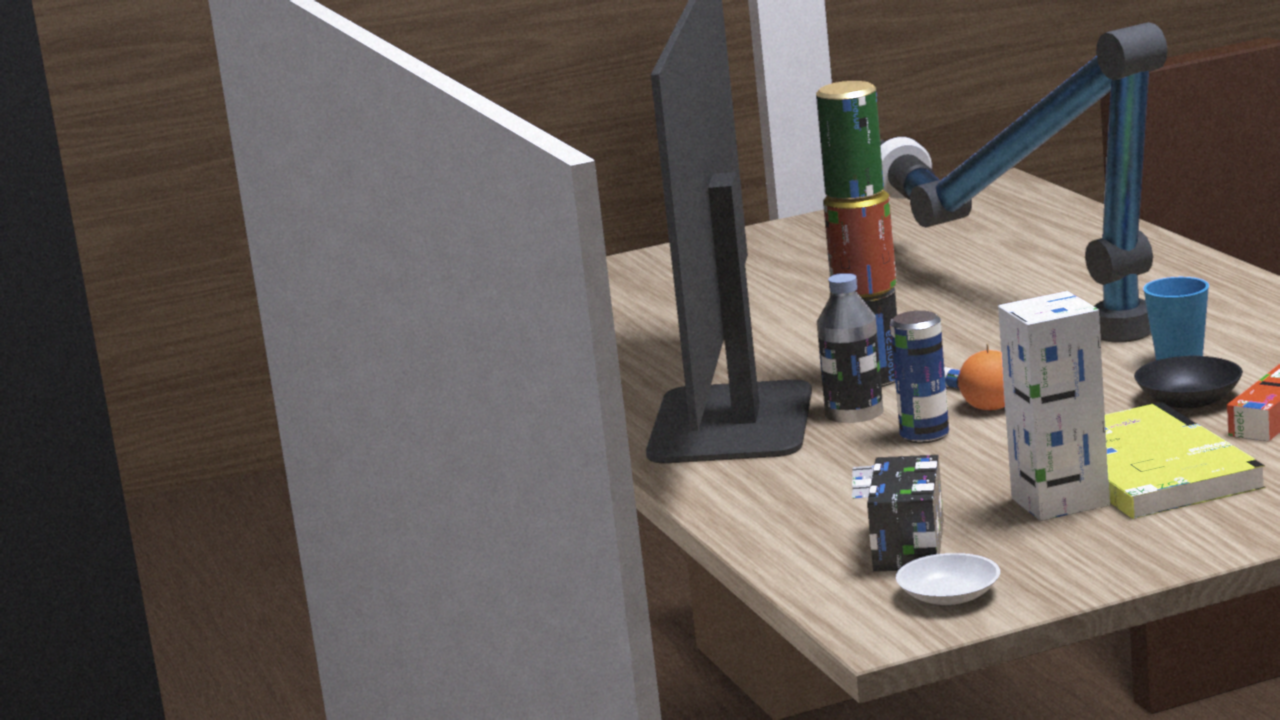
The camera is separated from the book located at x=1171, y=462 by 2.63m.
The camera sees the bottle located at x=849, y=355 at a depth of 2.88m.
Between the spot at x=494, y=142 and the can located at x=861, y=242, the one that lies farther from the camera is the can located at x=861, y=242.
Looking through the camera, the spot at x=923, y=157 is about 3.40m away.
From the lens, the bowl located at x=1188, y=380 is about 2.89m away.
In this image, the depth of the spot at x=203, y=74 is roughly 5.38m.
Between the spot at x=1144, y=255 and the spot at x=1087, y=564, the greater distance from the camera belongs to the spot at x=1144, y=255.
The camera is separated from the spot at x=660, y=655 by 4.56m.
